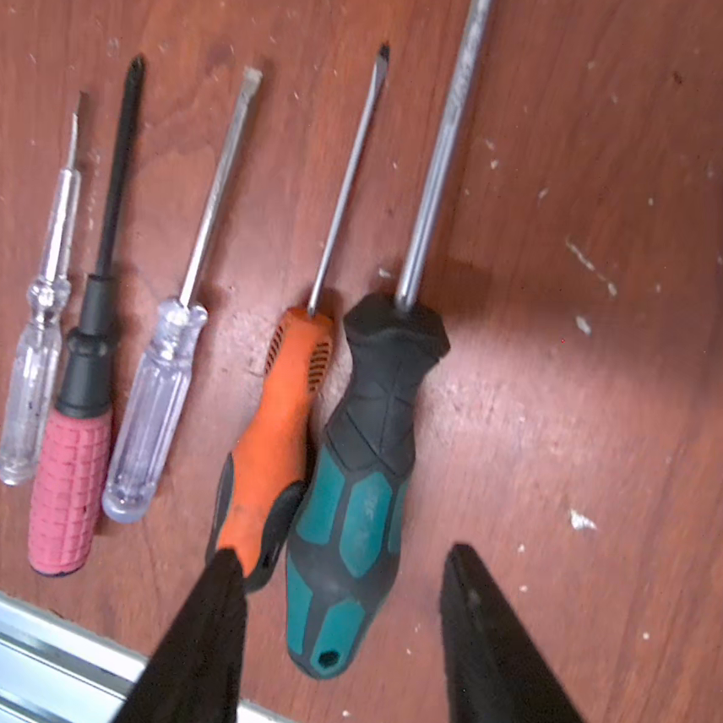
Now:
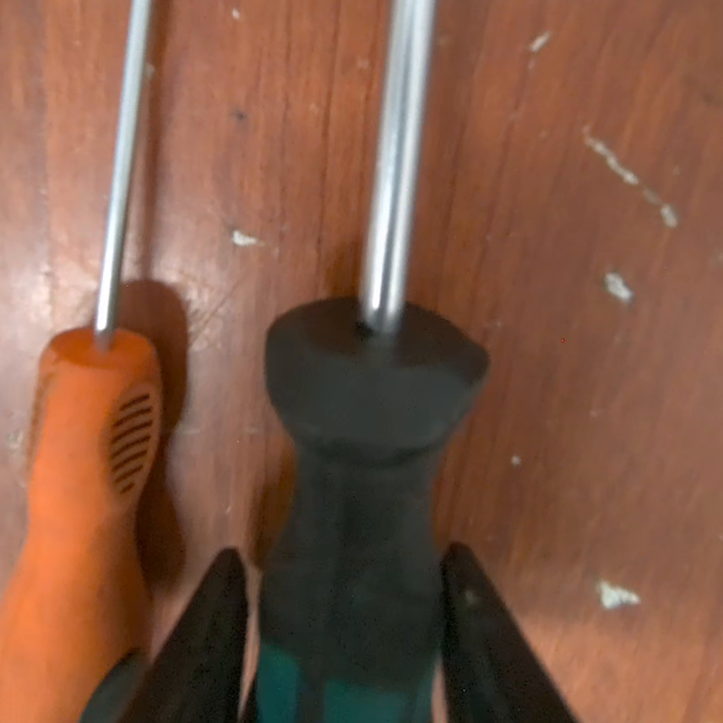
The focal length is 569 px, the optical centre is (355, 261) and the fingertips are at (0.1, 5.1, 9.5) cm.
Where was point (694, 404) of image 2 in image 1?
[628, 402]
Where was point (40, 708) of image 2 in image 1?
[257, 489]
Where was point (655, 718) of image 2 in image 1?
[606, 618]
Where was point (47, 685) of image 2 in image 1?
[262, 479]
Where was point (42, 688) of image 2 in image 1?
[259, 480]
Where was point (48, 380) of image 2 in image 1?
[285, 326]
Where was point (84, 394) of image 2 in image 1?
[302, 334]
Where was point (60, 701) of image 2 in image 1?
[267, 489]
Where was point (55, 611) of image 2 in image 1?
[270, 443]
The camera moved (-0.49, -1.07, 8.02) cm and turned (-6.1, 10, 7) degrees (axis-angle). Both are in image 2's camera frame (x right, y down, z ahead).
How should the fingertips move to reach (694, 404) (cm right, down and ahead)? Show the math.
Same point in image 1: (628, 402)
Lens distortion: small
Corrected for the turn = (628, 402) rotated by (6.1, -10, -7) degrees = (521, 307)
Disparity in x = 521 - 694 = -173 px
Pixels from centre = 521 - 355 = 166 px
Depth = (focal length · move right - pixels from centre · move ahead) / disparity = (569 · (-0.49) - 166 · 8.02) / (-173) = (-278.81 - 1331.32) / (-173) = -1610.13 / (-173) = 9.3 cm
Right of the camera = (x - centre x) · depth / focal length = (694 - 355) · 9.3 / 569 = 5.5 cm
Down from the camera = (y - centre y) · depth / focal length = (404 - 261) · 9.3 / 569 = 2.3 cm
Offset = (right, down, depth) - fingertips = (5.5, 2.3, 9.3) - (0.1, 5.1, 9.5) = (5.4, -2.8, -0.2) cm
Between the fingers? no
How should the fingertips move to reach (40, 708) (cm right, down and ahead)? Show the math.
Same point in image 1: (257, 489)
Lens distortion: small
Corrected for the turn = (257, 489) rotated by (6.1, -10, -7) degrees = (182, 445)
Disparity in y = 445 - 708 = -263 px
Pixels from centre = 445 - 261 = 184 px
Depth = (focal length · move down - pixels from centre · move ahead) / disparity = (569 · (-1.07) - 184 · 8.02) / (-263) = (-608.83 - 1475.68) / (-263) = -2084.51 / (-263) = 7.9 cm
Right of the camera ≈ -4.4 cm
Down from the camera ≈ 5.8 cm
Offset = (right, down, depth) - fingertips = (-4.4, 5.8, 7.9) - (0.1, 5.1, 9.5) = (-4.5, 0.7, -1.6) cm
Between the fingers? maybe
